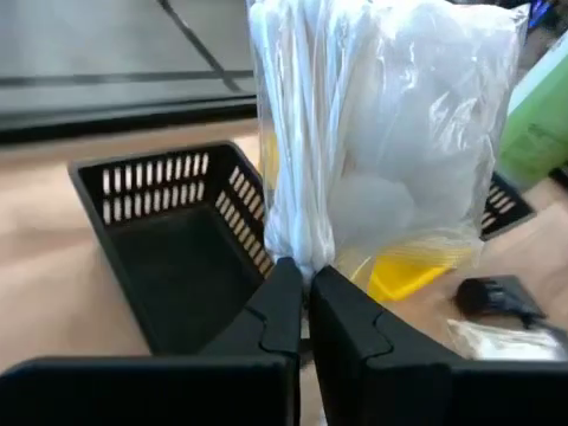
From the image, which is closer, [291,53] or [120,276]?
[291,53]

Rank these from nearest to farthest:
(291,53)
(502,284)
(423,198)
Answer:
(291,53) → (423,198) → (502,284)

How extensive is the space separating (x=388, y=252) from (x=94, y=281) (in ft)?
0.594

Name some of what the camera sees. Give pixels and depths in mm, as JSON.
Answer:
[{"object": "black slotted bin", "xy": [179, 243], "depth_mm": 264}, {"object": "white crinkly packet", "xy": [381, 129], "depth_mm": 105}]

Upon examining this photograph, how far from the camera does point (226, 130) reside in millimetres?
371

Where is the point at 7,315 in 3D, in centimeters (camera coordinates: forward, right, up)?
(19.3, -14.6, -5.4)

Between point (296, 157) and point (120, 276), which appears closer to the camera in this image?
point (296, 157)

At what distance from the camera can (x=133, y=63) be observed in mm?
1874

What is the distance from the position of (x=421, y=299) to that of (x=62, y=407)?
12.49 inches

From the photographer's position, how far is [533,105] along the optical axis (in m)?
0.462

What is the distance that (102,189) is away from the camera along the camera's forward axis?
229 mm

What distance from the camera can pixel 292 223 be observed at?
10.0 cm

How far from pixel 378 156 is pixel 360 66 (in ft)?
0.079

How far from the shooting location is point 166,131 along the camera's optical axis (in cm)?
33.7

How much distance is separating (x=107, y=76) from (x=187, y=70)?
1.428ft

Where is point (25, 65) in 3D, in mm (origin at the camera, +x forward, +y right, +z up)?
(1573, -1104, 629)

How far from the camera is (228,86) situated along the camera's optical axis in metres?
2.054

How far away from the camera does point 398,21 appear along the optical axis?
0.101 meters
